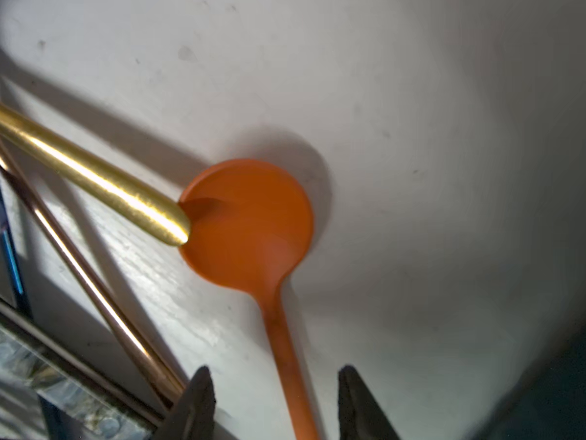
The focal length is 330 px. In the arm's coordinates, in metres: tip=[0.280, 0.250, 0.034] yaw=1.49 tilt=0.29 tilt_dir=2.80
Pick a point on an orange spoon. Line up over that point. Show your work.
Orange spoon: at (249, 221)
Going straight down, the gripper lands at: (266, 341)
Gap right in the image ~ -0.006 m
Gap up in the image ~ 0.042 m
Image right, in the arm's axes = (cos(yaw), sin(yaw)) = (cos(1.49), sin(1.49)) = (0.081, 0.997)
Image up, in the arm's axes = (-sin(yaw), cos(yaw)) = (-0.997, 0.081)
Move = gap right * image right + gap up * image up = -0.006 * (0.081, 0.997) + 0.042 * (-0.997, 0.081) = (-0.042, -0.003) m
New position = tip + move = (0.280, 0.250) + (-0.042, -0.003) = (0.238, 0.247) m
Length of the move = sqrt((-0.042)**2 + (-0.003)**2) = 0.042 m
Lined up already (within 0.02 m)? 0.042 >= 0.02, so no
